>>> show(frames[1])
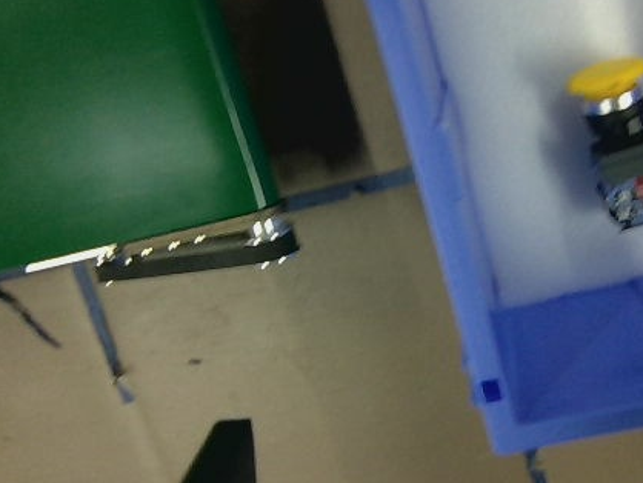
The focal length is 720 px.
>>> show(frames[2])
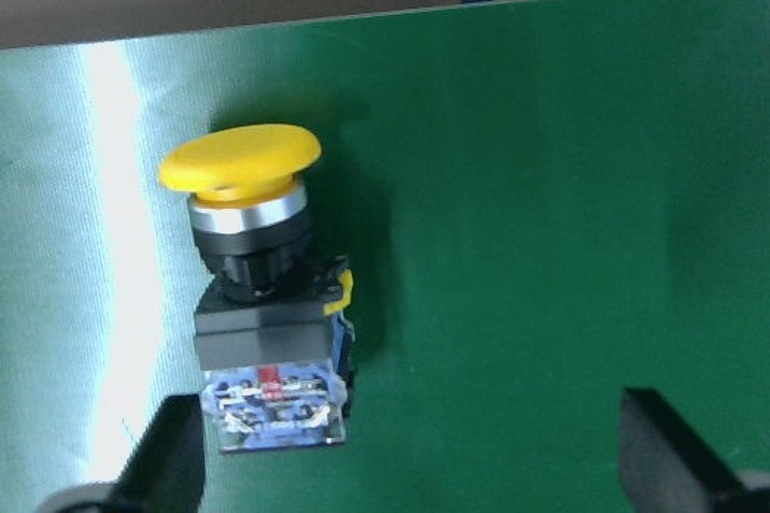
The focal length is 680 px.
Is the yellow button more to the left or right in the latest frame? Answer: left
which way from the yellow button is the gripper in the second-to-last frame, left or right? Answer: left
